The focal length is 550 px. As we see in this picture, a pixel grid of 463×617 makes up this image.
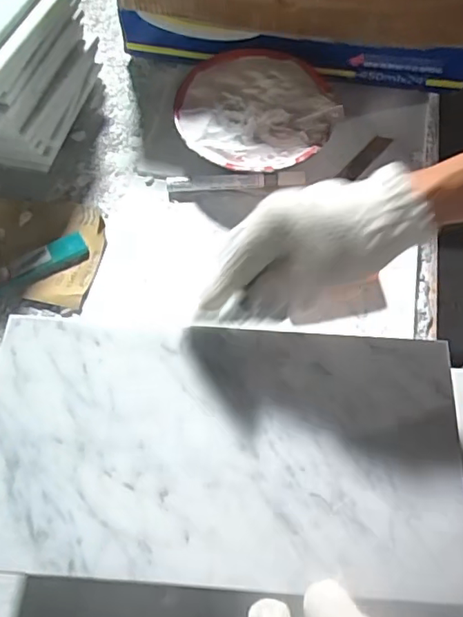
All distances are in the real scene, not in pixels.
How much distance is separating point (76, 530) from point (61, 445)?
0.049 meters

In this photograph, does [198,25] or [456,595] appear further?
[198,25]

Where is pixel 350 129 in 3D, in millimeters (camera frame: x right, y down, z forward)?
(136, -204, 596)

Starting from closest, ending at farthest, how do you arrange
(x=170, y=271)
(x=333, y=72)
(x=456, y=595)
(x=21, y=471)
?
(x=456, y=595), (x=21, y=471), (x=170, y=271), (x=333, y=72)

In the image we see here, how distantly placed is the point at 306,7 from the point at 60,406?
43.6cm

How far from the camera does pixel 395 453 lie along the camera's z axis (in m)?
0.350

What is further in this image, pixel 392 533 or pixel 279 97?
pixel 279 97

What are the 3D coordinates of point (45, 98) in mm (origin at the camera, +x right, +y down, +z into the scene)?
(-188, -211, 533)

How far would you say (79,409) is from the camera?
368mm

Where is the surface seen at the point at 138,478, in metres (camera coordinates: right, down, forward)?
(-0.056, 0.101, 0.351)

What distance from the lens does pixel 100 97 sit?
0.644m

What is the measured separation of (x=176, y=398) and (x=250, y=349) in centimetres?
5.6

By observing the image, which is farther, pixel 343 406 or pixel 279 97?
pixel 279 97

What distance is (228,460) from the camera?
0.350 m

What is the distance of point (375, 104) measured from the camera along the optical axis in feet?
2.007

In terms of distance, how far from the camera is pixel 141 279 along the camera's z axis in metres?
0.538

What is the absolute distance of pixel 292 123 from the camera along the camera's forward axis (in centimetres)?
54.1

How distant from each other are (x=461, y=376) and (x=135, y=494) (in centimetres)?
25.5

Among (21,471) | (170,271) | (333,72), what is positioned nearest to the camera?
(21,471)

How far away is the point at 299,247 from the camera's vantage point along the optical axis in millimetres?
324

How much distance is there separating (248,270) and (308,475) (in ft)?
0.424

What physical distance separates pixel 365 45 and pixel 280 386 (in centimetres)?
40.3

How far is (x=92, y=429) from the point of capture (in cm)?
36.3
